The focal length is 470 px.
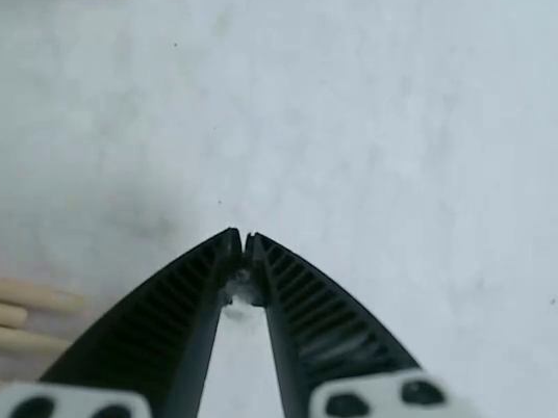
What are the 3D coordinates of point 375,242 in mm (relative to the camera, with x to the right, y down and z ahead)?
(41, 15, 207)

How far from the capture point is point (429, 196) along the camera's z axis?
221 mm

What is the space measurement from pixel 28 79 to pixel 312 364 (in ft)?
0.49

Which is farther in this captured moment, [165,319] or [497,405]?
[497,405]

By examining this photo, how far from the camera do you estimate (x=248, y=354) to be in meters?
0.18

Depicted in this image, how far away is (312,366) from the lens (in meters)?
0.09

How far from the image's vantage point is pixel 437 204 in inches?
8.72

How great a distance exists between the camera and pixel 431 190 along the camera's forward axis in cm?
22.2

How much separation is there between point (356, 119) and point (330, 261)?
0.07 metres

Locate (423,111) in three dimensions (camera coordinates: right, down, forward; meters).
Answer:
(0.070, -0.047, 0.230)

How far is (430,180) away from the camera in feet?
0.73

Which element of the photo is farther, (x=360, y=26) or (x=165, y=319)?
(x=360, y=26)

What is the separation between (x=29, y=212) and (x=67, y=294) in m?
0.03

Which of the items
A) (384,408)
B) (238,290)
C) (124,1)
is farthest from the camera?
(124,1)

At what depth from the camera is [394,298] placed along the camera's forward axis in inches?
8.04

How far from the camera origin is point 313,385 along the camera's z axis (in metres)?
0.09

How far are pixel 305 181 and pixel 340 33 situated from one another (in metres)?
0.08

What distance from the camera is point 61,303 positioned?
16.1 cm

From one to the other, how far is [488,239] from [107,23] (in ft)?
0.64

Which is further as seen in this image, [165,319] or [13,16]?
[13,16]

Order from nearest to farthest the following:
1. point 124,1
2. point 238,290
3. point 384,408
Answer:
point 384,408, point 238,290, point 124,1

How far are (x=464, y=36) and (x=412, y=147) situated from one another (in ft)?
0.24

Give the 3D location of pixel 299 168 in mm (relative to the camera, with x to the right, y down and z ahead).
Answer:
(9, -17, 202)
